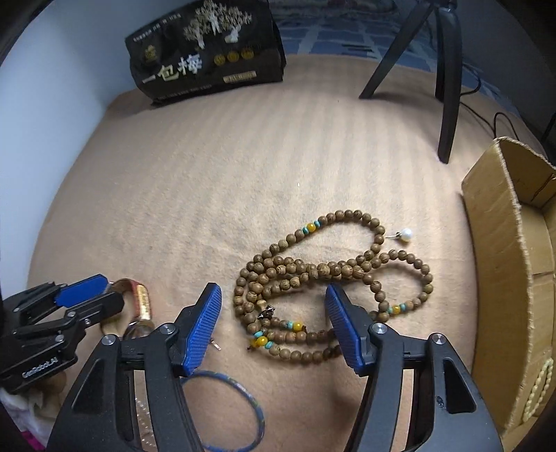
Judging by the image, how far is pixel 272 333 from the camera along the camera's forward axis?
0.376ft

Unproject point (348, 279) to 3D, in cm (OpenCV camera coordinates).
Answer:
(4.5, 3.0, 12.2)

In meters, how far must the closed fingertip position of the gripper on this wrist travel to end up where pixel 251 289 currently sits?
0.015

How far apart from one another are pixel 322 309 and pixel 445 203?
0.127m

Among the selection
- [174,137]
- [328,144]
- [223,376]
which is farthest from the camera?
[174,137]

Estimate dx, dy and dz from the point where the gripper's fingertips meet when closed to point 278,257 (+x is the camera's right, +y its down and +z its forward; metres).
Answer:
(0.002, -0.020, 0.003)

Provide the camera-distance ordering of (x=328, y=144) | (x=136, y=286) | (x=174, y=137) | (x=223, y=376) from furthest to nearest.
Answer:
(x=174, y=137) → (x=328, y=144) → (x=136, y=286) → (x=223, y=376)

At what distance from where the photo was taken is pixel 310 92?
0.212 meters

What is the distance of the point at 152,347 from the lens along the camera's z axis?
61 mm

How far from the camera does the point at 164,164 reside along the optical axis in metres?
0.203

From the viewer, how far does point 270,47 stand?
0.191 metres

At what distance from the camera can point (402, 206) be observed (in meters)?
0.135

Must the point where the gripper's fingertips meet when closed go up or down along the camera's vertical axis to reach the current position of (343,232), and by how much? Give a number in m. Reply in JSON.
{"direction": "up", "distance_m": 0.036}

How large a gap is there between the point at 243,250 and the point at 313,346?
77 mm

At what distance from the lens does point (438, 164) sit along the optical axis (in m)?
0.144

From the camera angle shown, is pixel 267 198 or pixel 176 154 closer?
pixel 267 198

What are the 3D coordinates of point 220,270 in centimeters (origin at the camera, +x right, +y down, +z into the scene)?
(-3.6, 2.7, 14.1)

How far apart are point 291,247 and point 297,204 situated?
0.106ft

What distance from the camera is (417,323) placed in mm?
101

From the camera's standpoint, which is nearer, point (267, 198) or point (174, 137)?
point (267, 198)

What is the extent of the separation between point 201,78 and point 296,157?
204 mm

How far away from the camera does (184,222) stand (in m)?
0.165

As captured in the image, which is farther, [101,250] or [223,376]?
[101,250]

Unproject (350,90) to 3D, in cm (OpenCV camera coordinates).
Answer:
(9.2, -16.9, 20.4)

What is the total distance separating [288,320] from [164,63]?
1.149 feet

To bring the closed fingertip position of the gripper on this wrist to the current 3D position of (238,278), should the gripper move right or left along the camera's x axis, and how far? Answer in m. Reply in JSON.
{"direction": "left", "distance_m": 0.024}

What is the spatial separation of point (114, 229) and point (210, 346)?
0.531 ft
